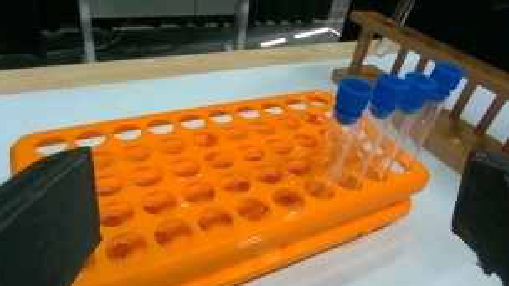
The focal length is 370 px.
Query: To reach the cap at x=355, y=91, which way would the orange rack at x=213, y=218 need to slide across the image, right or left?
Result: right
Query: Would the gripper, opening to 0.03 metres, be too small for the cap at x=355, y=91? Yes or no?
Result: no
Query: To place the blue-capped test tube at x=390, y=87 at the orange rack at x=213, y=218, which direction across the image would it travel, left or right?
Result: left
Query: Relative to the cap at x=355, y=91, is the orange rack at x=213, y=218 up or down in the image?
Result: down
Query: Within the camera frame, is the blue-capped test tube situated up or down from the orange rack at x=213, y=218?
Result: up
